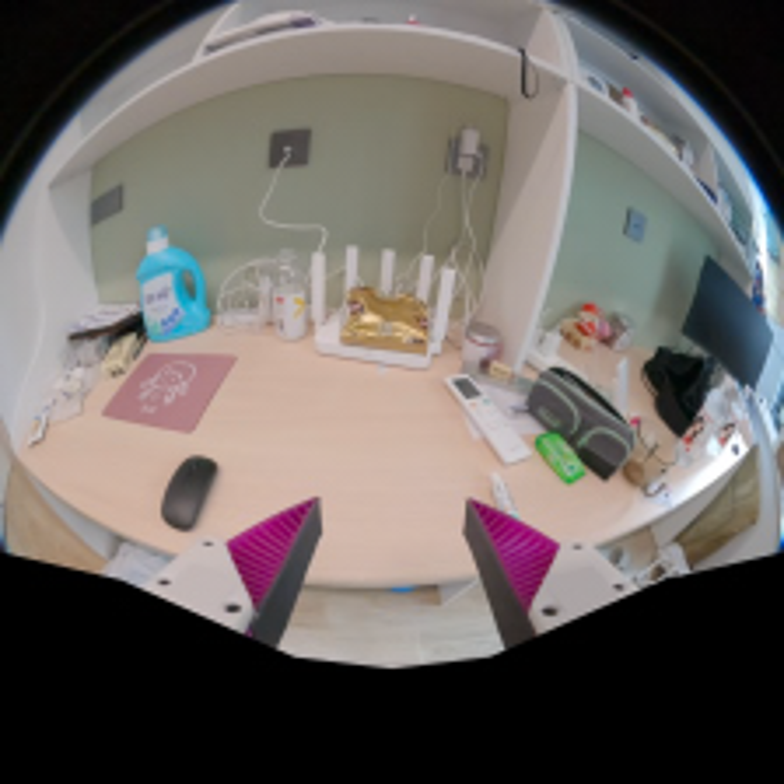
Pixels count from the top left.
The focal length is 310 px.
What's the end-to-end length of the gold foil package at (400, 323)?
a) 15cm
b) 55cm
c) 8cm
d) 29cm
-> a) 15cm
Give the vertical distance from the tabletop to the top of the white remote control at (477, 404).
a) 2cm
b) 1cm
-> a) 2cm
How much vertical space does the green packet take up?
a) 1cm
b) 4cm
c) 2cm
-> c) 2cm
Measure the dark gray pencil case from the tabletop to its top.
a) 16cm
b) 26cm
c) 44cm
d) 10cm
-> d) 10cm
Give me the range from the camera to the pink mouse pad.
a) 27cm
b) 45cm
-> b) 45cm
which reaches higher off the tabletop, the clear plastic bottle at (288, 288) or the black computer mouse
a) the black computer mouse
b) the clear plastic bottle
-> b) the clear plastic bottle
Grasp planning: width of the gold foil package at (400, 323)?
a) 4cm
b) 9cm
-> b) 9cm
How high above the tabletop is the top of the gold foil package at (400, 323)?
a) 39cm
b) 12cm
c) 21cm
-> b) 12cm
